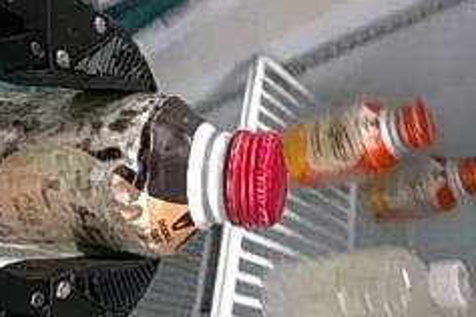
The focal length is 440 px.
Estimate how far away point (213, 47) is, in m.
0.425
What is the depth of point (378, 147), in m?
0.354
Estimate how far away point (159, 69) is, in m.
0.463
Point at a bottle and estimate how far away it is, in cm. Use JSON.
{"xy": [77, 171], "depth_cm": 15.8}
